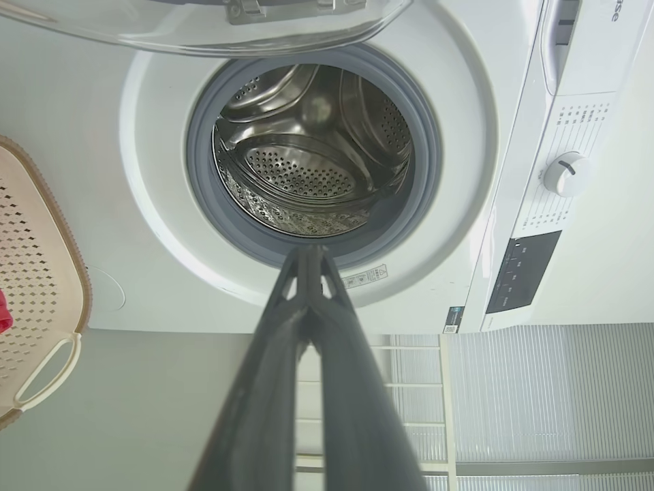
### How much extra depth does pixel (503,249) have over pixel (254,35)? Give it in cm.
around 14.8 cm

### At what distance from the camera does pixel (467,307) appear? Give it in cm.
around 58.1 cm

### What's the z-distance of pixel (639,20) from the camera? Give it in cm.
around 34.9 cm

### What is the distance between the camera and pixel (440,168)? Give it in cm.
around 45.4 cm

